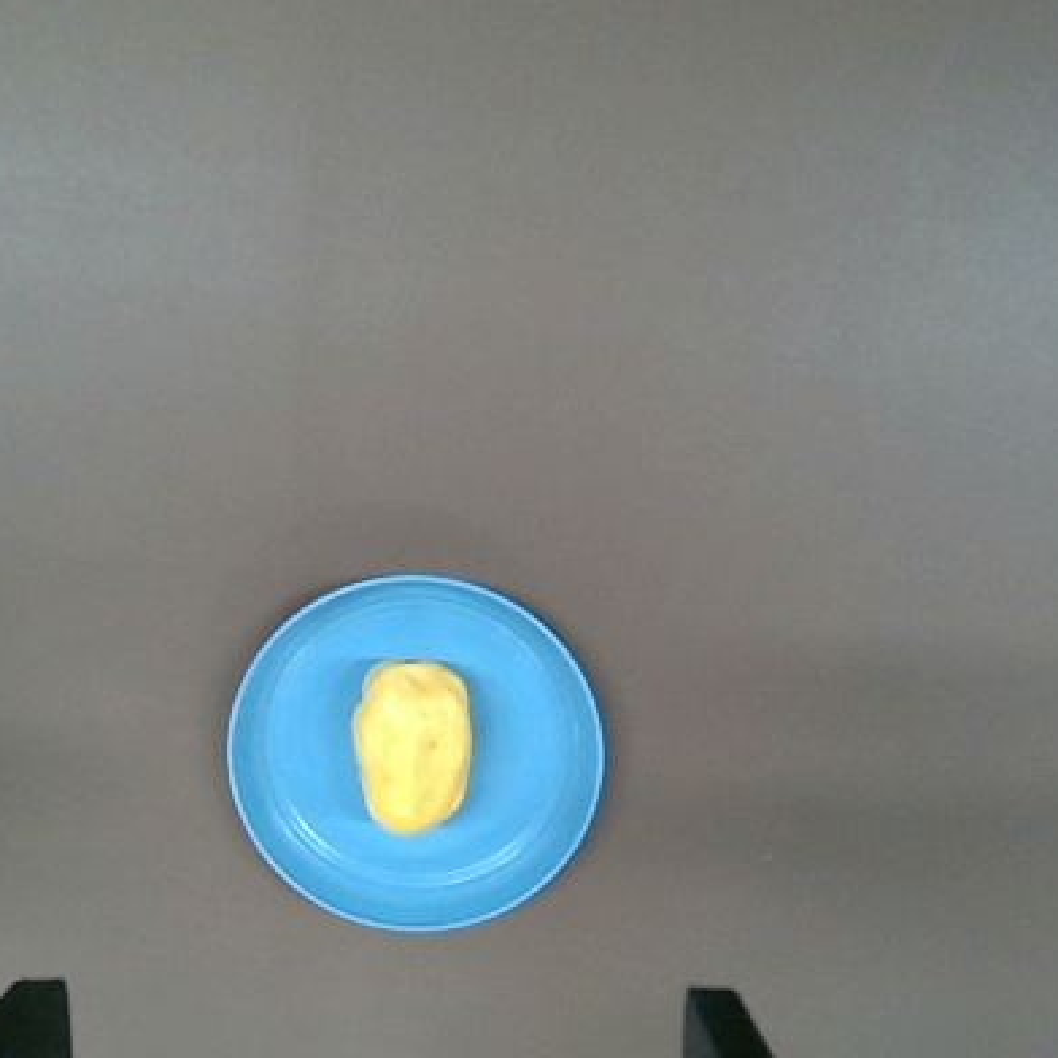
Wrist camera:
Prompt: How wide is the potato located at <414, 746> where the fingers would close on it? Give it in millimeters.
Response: about 58 mm

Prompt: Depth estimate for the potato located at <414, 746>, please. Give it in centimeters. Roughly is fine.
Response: about 51 cm

